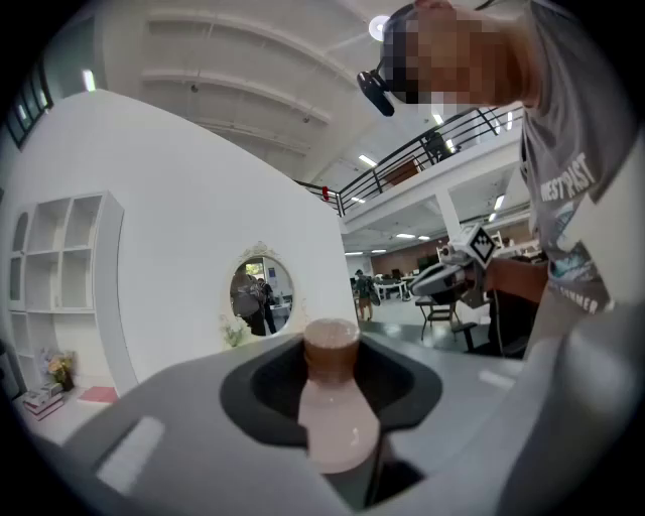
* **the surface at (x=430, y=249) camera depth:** 656 cm
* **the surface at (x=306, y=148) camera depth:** 547 cm
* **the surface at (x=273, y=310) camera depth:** 107 cm
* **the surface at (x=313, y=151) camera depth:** 551 cm
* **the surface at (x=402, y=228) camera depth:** 501 cm
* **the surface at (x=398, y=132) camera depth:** 423 cm
